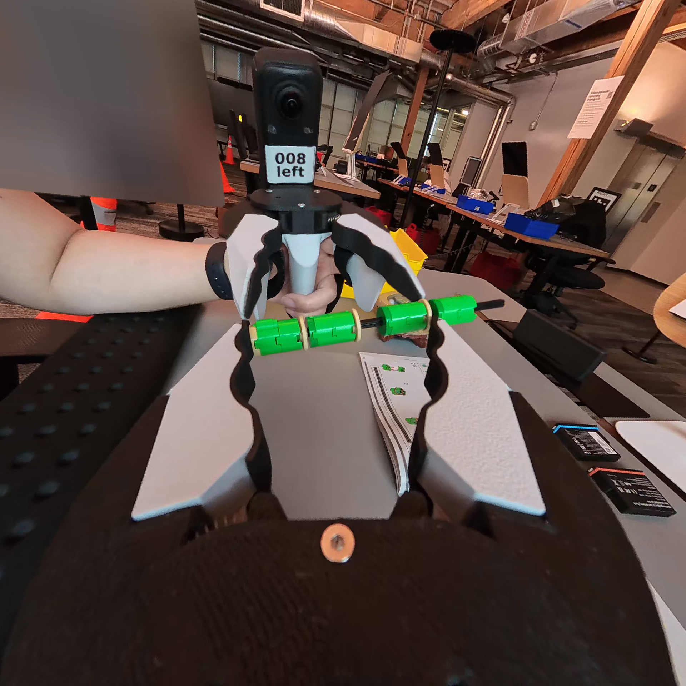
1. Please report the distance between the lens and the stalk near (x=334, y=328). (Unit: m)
0.14
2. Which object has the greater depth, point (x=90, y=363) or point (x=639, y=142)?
point (x=639, y=142)
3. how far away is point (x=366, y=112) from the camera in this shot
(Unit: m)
1.78
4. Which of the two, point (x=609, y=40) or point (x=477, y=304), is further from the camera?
point (x=609, y=40)
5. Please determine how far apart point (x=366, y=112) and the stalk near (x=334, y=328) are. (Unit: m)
2.17
